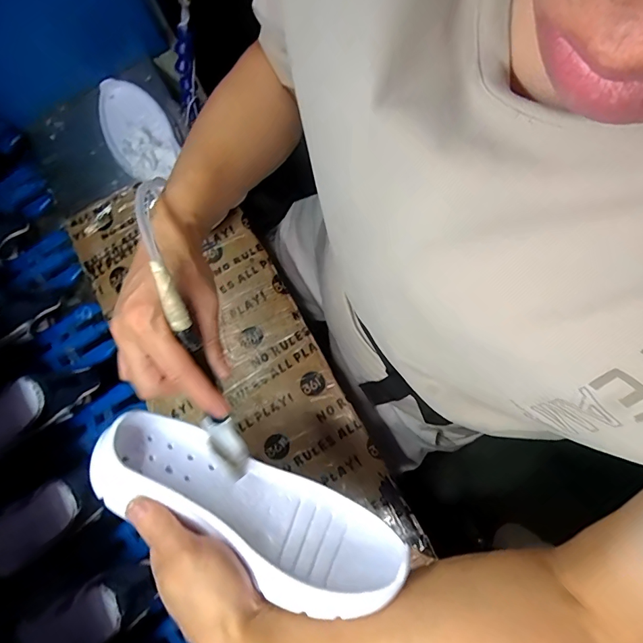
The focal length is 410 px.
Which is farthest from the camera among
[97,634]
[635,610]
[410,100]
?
[97,634]

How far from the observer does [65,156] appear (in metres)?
0.669

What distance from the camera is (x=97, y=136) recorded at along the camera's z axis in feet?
2.136

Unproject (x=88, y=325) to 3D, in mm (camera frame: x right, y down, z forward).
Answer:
(-365, 6, 645)

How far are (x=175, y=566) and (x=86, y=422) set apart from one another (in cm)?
42.7

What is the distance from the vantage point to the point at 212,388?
0.975 ft

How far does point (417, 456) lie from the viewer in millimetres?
635

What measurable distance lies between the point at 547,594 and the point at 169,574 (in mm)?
243

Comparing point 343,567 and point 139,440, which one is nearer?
point 343,567

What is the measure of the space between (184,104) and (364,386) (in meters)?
0.461

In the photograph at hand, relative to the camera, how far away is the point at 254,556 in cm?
29.9

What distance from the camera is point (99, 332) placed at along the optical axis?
2.071 feet

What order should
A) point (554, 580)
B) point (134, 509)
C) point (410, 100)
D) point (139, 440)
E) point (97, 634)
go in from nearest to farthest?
point (410, 100) < point (554, 580) < point (134, 509) < point (139, 440) < point (97, 634)

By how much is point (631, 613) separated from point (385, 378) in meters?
0.261

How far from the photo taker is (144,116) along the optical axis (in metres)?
0.651

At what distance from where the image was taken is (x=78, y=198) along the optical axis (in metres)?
0.645

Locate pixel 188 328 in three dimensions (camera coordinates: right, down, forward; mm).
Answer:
(-94, 5, 290)

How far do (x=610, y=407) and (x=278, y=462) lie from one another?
1.370ft

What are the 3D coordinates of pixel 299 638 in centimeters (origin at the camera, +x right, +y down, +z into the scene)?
(-1.4, 20.5, 26.6)

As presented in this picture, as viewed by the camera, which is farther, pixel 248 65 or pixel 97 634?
pixel 97 634

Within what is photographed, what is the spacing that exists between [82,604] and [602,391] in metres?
0.597

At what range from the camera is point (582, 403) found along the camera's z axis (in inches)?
7.82

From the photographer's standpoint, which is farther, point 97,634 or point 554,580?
point 97,634
